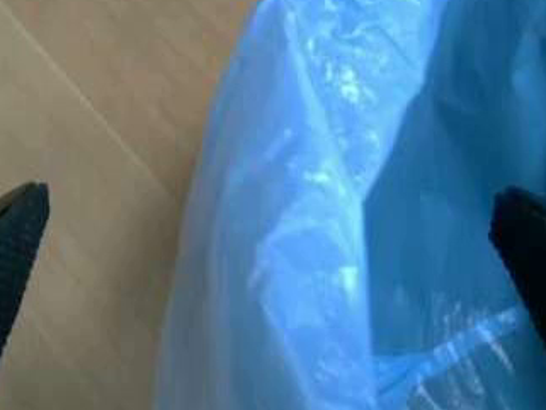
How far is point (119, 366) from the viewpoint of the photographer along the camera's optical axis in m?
0.316

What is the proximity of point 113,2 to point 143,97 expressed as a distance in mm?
61

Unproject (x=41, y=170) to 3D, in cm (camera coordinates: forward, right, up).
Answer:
(33.9, -15.0, 1.6)

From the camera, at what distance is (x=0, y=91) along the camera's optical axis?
0.348m

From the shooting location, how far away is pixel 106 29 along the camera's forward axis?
0.369m

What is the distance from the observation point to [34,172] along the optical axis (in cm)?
33.8

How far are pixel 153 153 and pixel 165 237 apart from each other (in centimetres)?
4.4

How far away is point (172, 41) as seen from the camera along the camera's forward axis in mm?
373

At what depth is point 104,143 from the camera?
13.73 inches

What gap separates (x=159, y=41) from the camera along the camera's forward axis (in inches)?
14.62

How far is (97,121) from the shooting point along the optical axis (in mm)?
351

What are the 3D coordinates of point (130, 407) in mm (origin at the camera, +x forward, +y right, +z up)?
(311, -84, -88)

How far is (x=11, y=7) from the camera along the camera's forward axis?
364 millimetres

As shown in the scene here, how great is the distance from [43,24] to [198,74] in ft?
0.365

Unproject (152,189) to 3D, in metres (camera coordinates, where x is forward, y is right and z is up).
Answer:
(0.345, -0.078, 0.007)

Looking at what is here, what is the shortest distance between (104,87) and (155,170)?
58 millimetres
